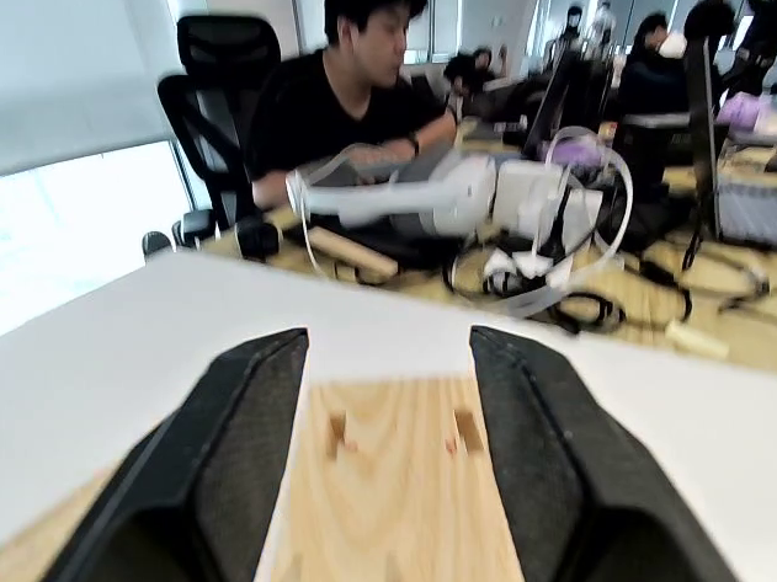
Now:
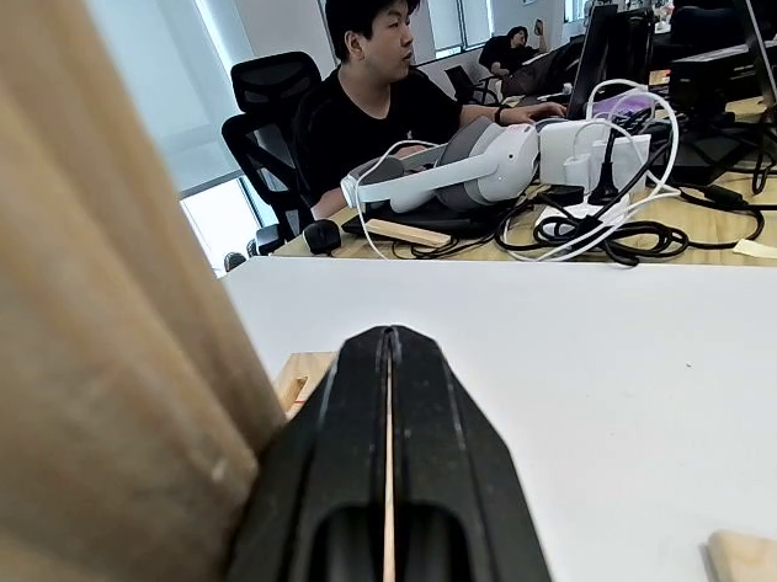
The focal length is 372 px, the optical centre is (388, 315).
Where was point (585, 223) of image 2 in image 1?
[533, 282]
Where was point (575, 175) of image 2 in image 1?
[527, 223]
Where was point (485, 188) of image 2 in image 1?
[439, 222]
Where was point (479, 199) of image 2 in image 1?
[431, 231]
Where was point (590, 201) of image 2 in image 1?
[538, 253]
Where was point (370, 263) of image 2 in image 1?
[307, 283]
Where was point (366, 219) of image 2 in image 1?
[309, 228]
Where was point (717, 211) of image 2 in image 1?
[650, 283]
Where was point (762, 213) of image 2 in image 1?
[690, 293]
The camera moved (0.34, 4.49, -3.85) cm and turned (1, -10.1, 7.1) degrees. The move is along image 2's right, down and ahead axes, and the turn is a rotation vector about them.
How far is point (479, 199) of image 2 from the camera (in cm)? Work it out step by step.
Match in image 1: (431, 231)
Lens distortion: small
Without the rotation = (431, 231) rotated by (-1, 10.1, -7.1) degrees = (488, 226)
Disparity in y = 226 − 199 = 27 px
Pixels from centre = 226 − 315 = -89 px
Depth = (focal length × move down − pixels from centre × move ahead) ÷ disparity = (372 × 4.49 − (-89) × (-3.85)) ÷ 27 = (1670.28 − 342.65) ÷ 27 = 1327.63 ÷ 27 = 49.2 cm
